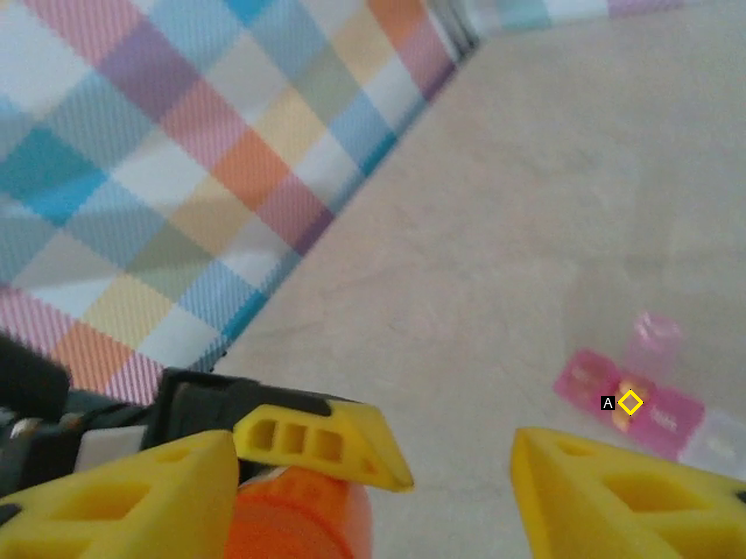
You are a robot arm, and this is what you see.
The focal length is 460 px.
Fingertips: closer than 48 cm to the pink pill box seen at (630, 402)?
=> Yes.
